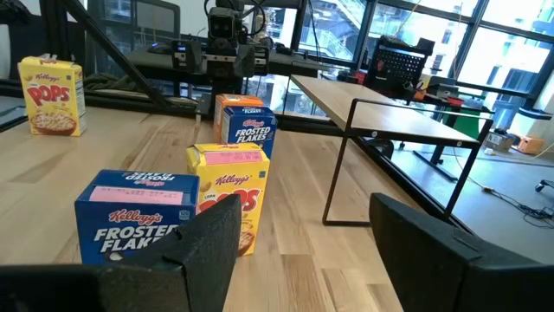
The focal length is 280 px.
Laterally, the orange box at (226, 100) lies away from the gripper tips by 99mm left.
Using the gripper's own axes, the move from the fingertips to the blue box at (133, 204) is 106mm left, 36mm down and 60mm forward.
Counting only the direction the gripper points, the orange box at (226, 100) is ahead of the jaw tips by 344mm.
